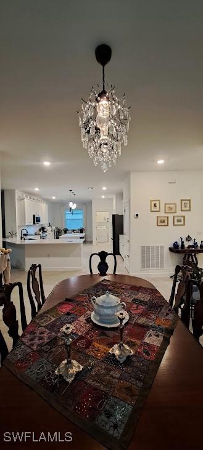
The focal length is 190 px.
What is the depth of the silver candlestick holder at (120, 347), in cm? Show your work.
Edge pixels: (117, 312), (123, 362)
Real span: about 26.4 cm
Span in pixels = sqrt((123 - 117)^2 + (362 - 312)^2) = 50 px
Depth = focal length * real span / span in pixels = 190 * 26.4 / 50 = 100.3 cm
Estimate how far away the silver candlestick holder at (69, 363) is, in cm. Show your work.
Edge pixels: (73, 325), (66, 381)
Real span: about 26.0 cm
Span in pixels = sqrt((73 - 66)^2 + (381 - 325)^2) = 56 px
Depth = focal length * real span / span in pixels = 190 * 26.0 / 56 = 88.2 cm
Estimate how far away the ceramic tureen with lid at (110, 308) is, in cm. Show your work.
Edge pixels: (107, 290), (107, 326)
Real span: about 24.2 cm
Span in pixels = 326 - 290 = 36 px
Depth = focal length * real span / span in pixels = 190 * 24.2 / 36 = 127.7 cm
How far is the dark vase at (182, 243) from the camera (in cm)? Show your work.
Edge pixels: (181, 236), (181, 249)
Real span: about 30.5 cm
Span in pixels = 249 - 236 = 13 px
Depth = focal length * real span / span in pixels = 190 * 30.5 / 13 = 445.8 cm
